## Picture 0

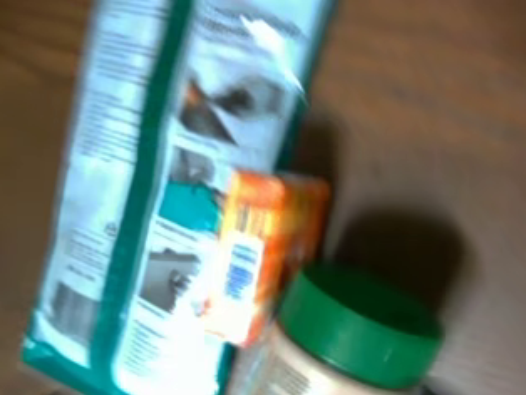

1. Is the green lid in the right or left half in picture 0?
right
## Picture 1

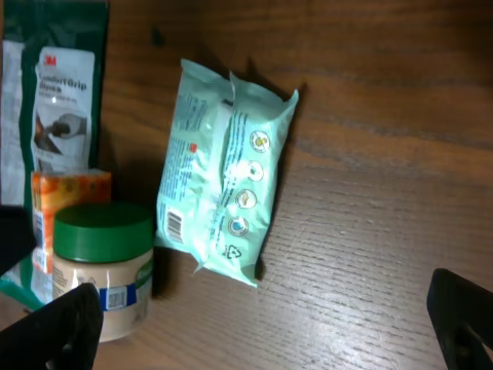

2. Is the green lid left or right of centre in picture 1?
left
